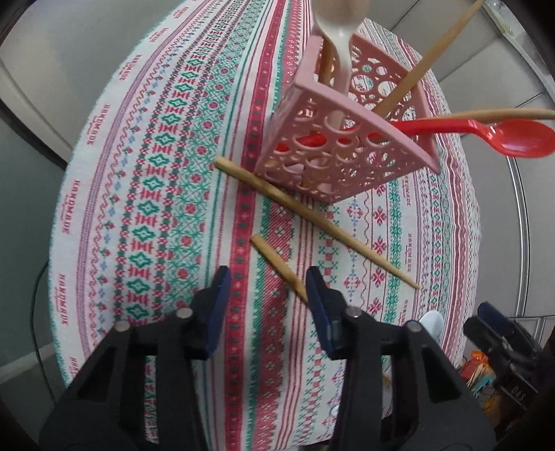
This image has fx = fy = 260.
distant one of the pink perforated holder at pixel (347, 149), the spot at pixel (264, 391) - The spot at pixel (264, 391)
point-to-point distance the white spoon at pixel (342, 52)–the pink perforated holder at pixel (347, 149) - 49 mm
measured depth of the white spoon at pixel (342, 52) - 74 mm
measured distance the spot at pixel (385, 190) to the spot at pixel (309, 172) - 109 mm
